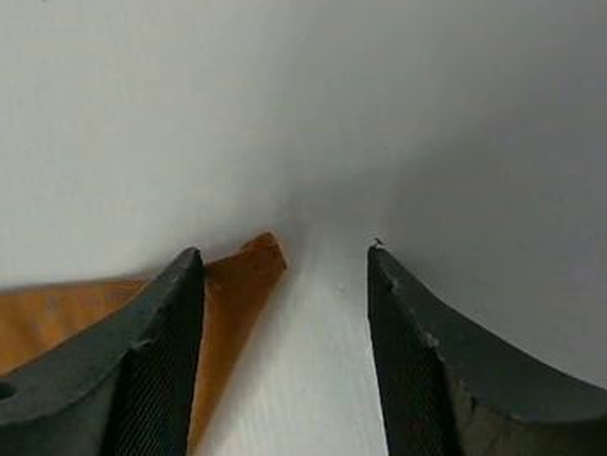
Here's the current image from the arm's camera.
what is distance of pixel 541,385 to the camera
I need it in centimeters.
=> It's roughly 7.9 cm from the lens.
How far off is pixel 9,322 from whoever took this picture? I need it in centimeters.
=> It's 22.9 cm away.
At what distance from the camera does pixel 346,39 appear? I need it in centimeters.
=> 14.6 cm from the camera.
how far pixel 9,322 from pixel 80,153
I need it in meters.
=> About 0.072 m, straight-line.
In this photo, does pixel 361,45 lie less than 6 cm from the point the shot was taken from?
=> No.
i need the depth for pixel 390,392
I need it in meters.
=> Approximately 0.124 m.
